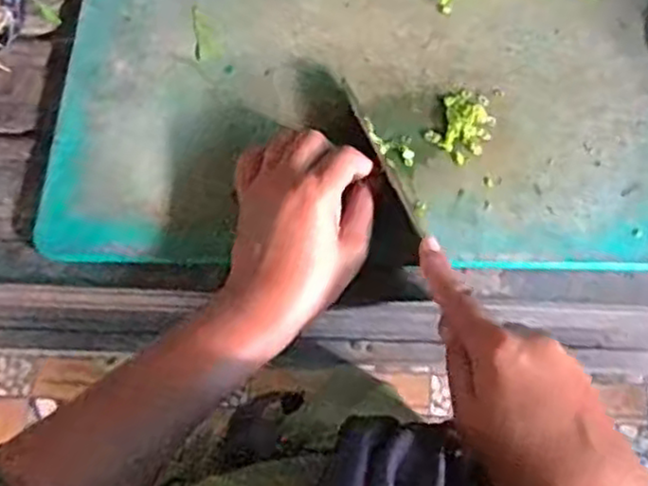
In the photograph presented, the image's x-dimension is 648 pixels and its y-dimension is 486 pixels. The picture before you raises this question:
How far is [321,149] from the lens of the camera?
0.422 meters

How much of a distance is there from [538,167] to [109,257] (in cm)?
28.9

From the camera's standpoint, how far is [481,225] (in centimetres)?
44.9

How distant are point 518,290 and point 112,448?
0.256 m

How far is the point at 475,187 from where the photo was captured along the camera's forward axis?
1.487ft

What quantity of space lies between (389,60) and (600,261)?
7.78 inches

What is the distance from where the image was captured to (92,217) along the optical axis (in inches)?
18.34

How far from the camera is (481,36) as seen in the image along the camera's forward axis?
18.59 inches

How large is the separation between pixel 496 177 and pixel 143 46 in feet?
0.877

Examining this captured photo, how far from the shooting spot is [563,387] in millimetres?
337

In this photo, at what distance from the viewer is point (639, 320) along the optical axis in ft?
3.627

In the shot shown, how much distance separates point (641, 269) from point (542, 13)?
7.58 inches

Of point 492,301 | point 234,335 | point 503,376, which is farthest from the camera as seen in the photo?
point 492,301

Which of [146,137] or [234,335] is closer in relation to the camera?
[234,335]

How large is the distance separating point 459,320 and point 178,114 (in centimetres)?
24.0

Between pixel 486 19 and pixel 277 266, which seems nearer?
pixel 277 266

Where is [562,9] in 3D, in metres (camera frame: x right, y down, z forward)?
(0.178, -0.173, 0.475)

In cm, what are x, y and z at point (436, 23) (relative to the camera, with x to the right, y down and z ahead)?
(8.3, -16.1, 47.8)

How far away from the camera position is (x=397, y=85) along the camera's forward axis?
471 mm

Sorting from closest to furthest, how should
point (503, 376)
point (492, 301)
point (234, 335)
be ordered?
1. point (503, 376)
2. point (234, 335)
3. point (492, 301)

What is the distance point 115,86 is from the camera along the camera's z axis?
1.586ft

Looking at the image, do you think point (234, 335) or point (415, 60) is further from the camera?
point (415, 60)

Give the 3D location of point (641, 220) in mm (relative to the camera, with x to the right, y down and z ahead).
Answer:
(210, -16, 442)
